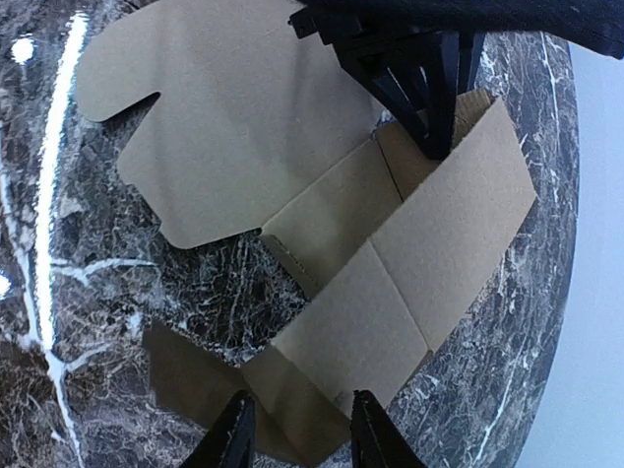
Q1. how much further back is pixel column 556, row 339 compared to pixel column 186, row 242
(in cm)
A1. Approximately 20.3cm.

